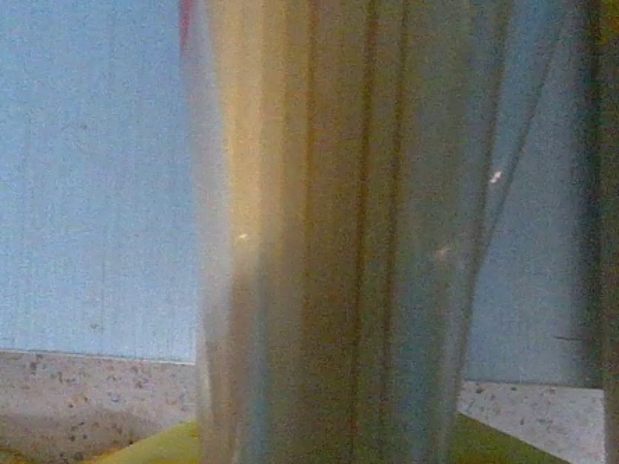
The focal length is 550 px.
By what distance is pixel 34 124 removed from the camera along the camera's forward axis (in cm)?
12.6

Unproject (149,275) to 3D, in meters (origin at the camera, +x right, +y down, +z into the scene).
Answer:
(-0.036, 0.010, 0.122)

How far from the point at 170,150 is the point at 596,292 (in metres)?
0.095

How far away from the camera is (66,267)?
0.410ft

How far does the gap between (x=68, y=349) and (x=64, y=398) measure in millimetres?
82

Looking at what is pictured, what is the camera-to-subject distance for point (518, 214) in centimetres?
10.9

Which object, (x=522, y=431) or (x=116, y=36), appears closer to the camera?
(x=116, y=36)

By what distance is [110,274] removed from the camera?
12.4 centimetres

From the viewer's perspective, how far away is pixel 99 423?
19.2 cm

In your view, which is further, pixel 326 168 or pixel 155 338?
pixel 155 338

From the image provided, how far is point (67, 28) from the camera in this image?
0.125 meters

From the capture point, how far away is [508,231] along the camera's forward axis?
0.110m

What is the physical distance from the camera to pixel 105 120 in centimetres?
12.4

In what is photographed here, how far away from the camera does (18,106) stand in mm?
127

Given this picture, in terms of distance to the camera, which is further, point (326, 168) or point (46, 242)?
point (46, 242)

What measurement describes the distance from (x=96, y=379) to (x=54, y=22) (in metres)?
0.122

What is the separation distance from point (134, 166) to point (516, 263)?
8.5 centimetres

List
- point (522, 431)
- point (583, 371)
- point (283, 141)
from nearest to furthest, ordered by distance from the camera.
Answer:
point (283, 141)
point (583, 371)
point (522, 431)

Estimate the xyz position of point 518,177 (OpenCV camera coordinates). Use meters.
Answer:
(0.042, -0.011, 0.109)

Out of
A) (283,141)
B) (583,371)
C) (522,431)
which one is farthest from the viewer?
(522,431)

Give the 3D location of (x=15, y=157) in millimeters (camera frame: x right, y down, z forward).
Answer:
(-69, -17, 127)

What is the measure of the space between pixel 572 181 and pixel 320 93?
78 millimetres

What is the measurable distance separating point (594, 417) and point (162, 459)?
152 millimetres
